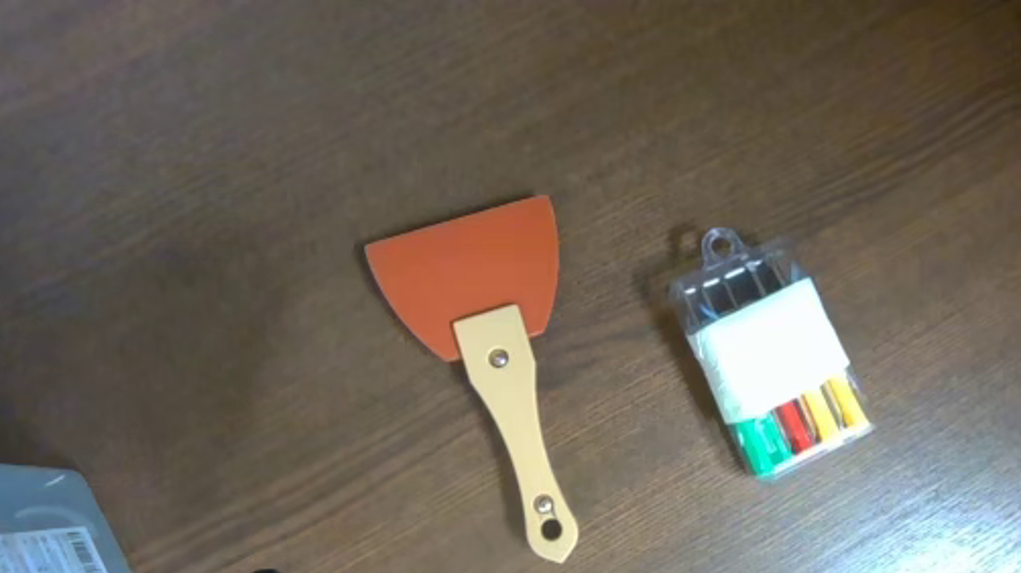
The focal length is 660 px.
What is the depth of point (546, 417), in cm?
34.6
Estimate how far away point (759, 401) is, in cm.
32.7
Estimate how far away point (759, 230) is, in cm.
36.8
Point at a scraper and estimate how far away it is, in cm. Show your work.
Pixel: (464, 273)
Edge pixels: (456, 221), (553, 559)
Size in the image = √((553 − 456)² + (559 − 221)²) = 352 px
Real size ≈ 17.9 cm
Depth = focal length × real size ÷ size in the image = 660 × 17.9 ÷ 352 = 33.6 cm
